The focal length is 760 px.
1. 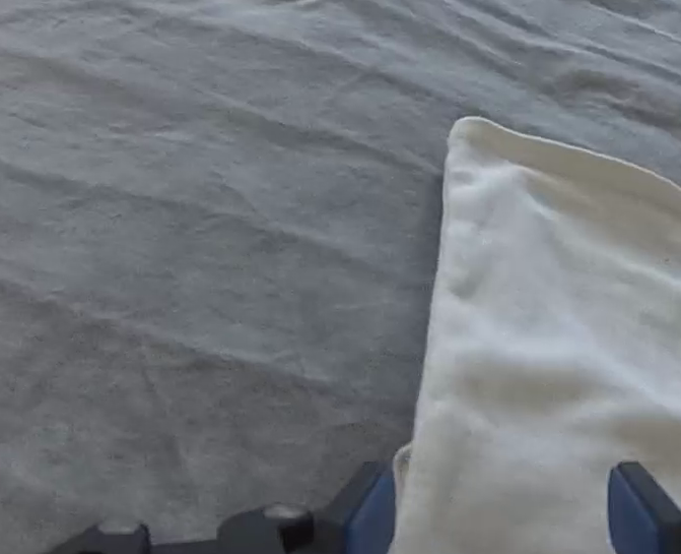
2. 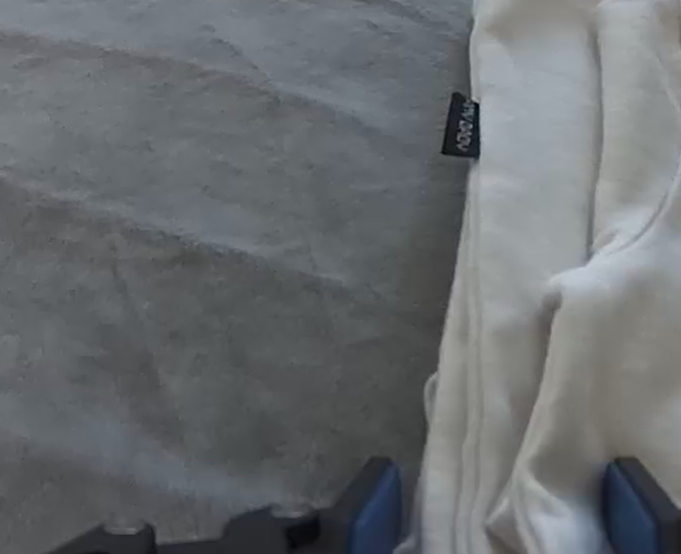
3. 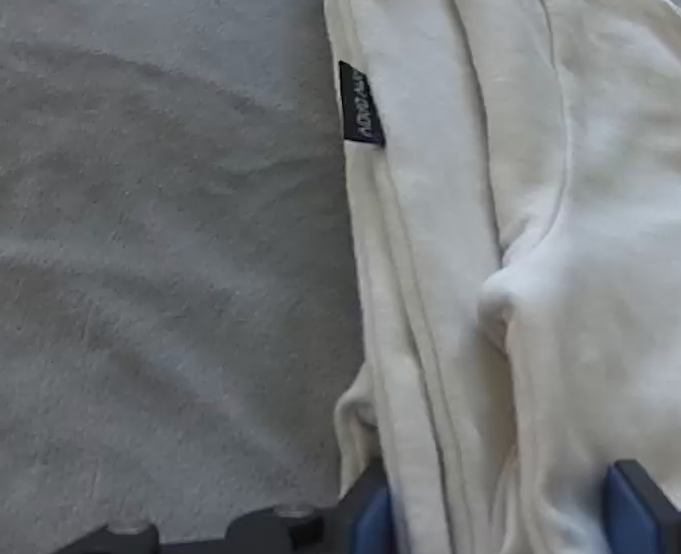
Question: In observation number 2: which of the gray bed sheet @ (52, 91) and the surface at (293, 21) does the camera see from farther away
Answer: the surface at (293, 21)

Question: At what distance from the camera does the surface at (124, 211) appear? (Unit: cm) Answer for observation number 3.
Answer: 16.7 cm

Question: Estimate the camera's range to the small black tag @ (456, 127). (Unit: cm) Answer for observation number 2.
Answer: 21.0 cm

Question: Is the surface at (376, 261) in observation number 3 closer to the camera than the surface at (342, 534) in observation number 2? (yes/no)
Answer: no

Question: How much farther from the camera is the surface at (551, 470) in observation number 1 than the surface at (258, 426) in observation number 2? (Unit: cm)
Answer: 4.6 cm

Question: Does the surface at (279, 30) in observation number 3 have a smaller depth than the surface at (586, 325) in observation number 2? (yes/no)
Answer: no

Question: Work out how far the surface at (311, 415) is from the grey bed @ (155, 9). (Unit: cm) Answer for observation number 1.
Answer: 23.0 cm

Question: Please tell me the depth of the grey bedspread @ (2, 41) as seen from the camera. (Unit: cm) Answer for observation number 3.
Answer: 17.4 cm

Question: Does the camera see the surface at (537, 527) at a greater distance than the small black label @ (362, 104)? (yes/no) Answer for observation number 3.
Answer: no

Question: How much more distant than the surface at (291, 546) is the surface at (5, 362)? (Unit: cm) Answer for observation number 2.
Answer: 5.7 cm

